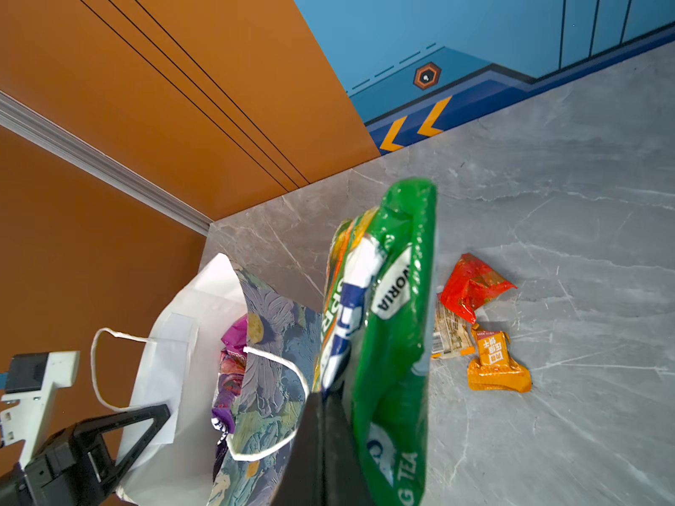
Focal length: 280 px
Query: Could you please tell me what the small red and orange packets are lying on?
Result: The grey marbled surface.
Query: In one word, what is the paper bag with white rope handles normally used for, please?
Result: Carrying
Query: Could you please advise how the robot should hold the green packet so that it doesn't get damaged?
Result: Please grip it gently but securely, so that the packet neither bursts nor slips.
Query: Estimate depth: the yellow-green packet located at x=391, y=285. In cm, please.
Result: 8.6
